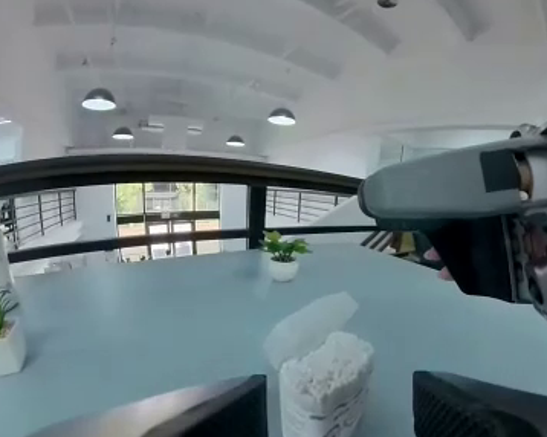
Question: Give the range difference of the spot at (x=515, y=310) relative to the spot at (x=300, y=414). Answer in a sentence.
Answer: Relative to the spot at (x=300, y=414), the spot at (x=515, y=310) is further back by 0.167 metres.

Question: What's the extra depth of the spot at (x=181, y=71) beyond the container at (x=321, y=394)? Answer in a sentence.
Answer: Relative to the container at (x=321, y=394), the spot at (x=181, y=71) is further back by 4.547 metres.

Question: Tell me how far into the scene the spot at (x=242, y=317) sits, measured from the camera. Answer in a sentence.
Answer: The distance from the camera to the spot at (x=242, y=317) is 0.321 metres.

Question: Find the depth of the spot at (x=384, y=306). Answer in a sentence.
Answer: The camera sees the spot at (x=384, y=306) at a depth of 0.340 metres.

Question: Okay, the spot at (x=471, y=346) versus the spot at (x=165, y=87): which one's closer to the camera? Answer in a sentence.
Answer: Measured from the camera, the closer of the spot at (x=471, y=346) and the spot at (x=165, y=87) is the spot at (x=471, y=346).

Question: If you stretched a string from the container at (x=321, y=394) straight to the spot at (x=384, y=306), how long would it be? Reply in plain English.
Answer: Straight-line distance, the container at (x=321, y=394) to the spot at (x=384, y=306): 0.293 metres.

